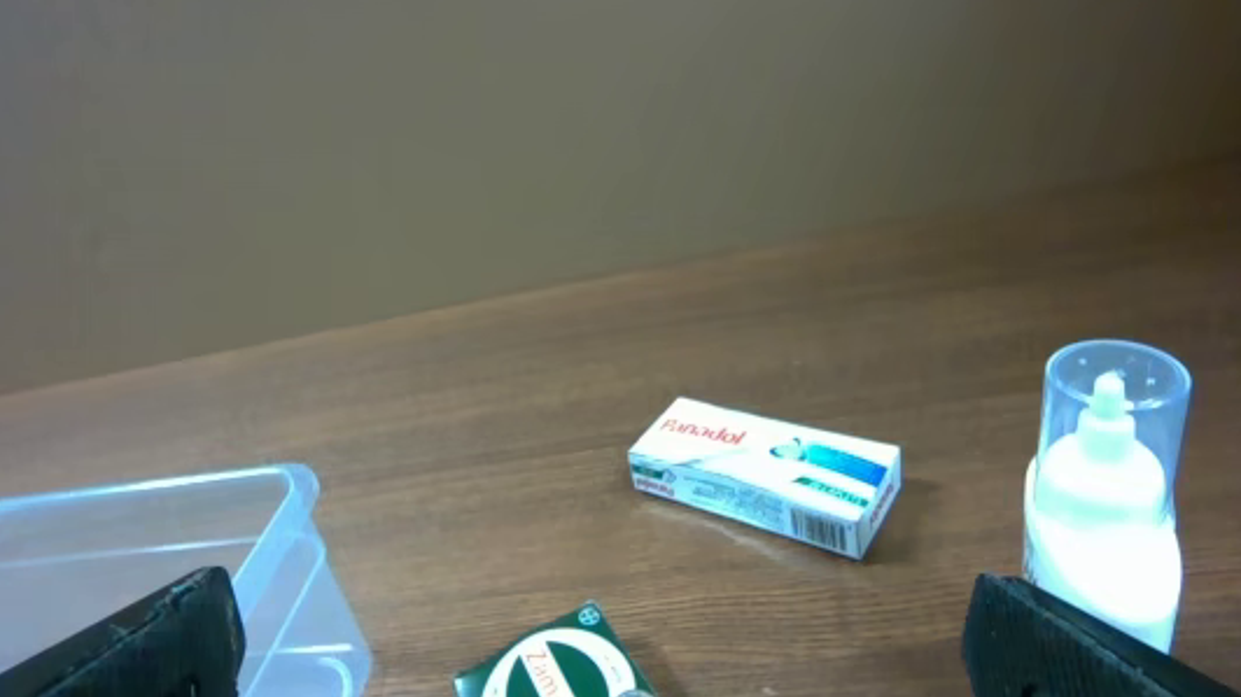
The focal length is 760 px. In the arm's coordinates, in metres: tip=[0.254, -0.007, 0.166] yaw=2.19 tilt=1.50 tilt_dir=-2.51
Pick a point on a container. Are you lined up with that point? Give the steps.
Container: pixel (10, 569)
Where the gripper would land if lowered vertically: below the image
Offset right in the image ≈ -0.318 m
Offset up in the image ≈ 0.183 m
Image right, in the arm's axes = (cos(yaw), sin(yaw)) = (cos(2.19), sin(2.19)) = (-0.580, 0.814)
Image up, in the arm's axes = (-sin(yaw), cos(yaw)) = (-0.814, -0.580)
Move = offset right × image right + offset up × image up = -0.318 × (-0.580, 0.814) + 0.183 × (-0.814, -0.580) = (0.035, -0.365) m
New position = tip + move = (0.254, -0.007) + (0.035, -0.365) = (0.289, -0.372) m
Distance to move = √(0.035² + (-0.365)²) = 0.367 m
Lined up (within 0.02 m)? 0.367 ≥ 0.02, so no
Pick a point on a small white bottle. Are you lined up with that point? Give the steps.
Small white bottle: pixel (1099, 483)
Where the gripper would land if lowered vertically: below the image
Offset right in the image ≈ 0.102 m
Offset up in the image ≈ 0.075 m
Image right, in the arm's axes = (cos(yaw), sin(yaw)) = (cos(2.19), sin(2.19)) = (-0.580, 0.814)
Image up, in the arm's axes = (-sin(yaw), cos(yaw)) = (-0.814, -0.580)
Move = offset right × image right + offset up × image up = 0.102 × (-0.580, 0.814) + 0.075 × (-0.814, -0.580) = (-0.120, 0.040) m
New position = tip + move = (0.254, -0.007) + (-0.120, 0.040) = (0.134, 0.033) m
Distance to move = √((-0.120)² + 0.040²) = 0.126 m
Lined up (within 0.02 m)? 0.126 ≥ 0.02, so no
